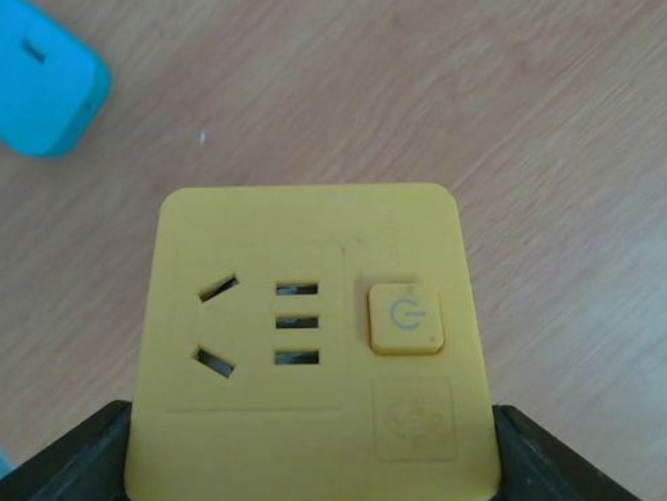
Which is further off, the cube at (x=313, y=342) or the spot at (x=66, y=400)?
spot at (x=66, y=400)
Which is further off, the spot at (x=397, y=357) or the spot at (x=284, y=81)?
spot at (x=284, y=81)
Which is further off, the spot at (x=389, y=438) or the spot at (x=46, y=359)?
spot at (x=46, y=359)
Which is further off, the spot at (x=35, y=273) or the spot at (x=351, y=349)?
spot at (x=35, y=273)
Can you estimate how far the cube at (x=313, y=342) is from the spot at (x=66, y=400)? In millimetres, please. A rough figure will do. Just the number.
220
